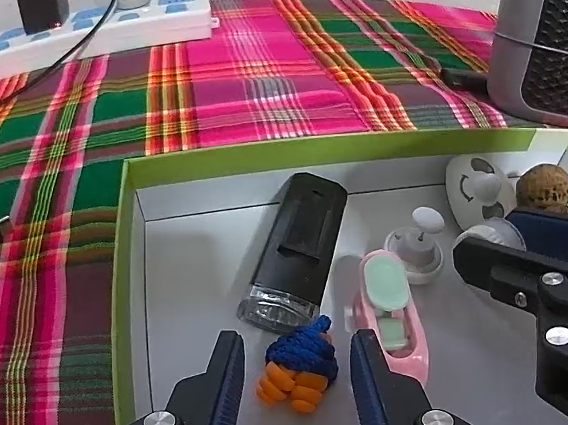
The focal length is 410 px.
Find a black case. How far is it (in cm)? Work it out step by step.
Position in the image: (296, 244)
Opposite edges: (265, 242), (329, 267)
Span in the image = sqrt((329 - 265)**2 + (267 - 242)**2) = 69 px
Real span ~ 2.4 cm
Distance from the camera = focal length * real span / span in the image = 410 * 2.4 / 69 = 14.3 cm
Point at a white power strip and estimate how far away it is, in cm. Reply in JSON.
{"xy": [151, 29], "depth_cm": 29.4}
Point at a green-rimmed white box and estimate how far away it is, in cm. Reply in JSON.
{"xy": [126, 251], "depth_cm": 13.1}
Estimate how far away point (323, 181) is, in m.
0.168
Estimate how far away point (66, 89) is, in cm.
25.7
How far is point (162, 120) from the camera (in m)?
0.227
